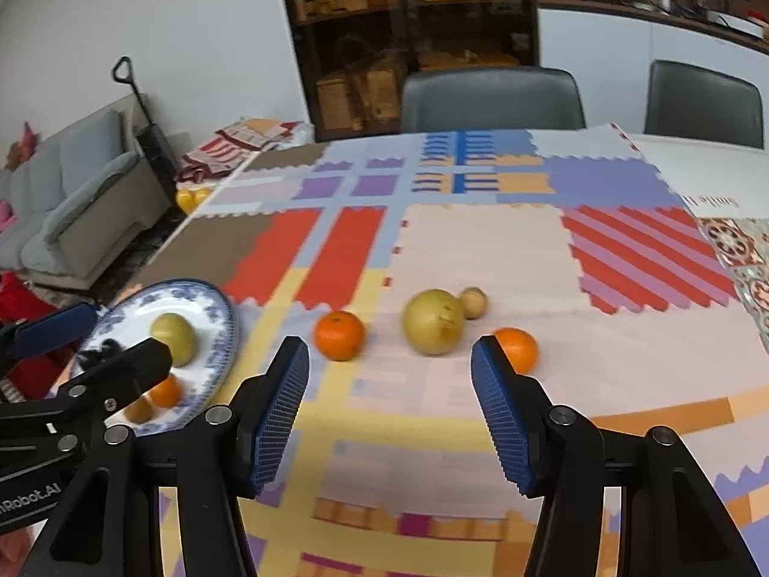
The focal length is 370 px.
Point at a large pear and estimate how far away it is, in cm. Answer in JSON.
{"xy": [435, 321], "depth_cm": 25.6}
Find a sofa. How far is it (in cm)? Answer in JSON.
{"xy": [80, 204], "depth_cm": 131.1}
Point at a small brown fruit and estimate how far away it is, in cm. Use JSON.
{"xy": [472, 303], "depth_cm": 29.2}
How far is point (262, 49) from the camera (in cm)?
144.9
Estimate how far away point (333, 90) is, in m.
1.319
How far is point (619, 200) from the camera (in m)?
0.411
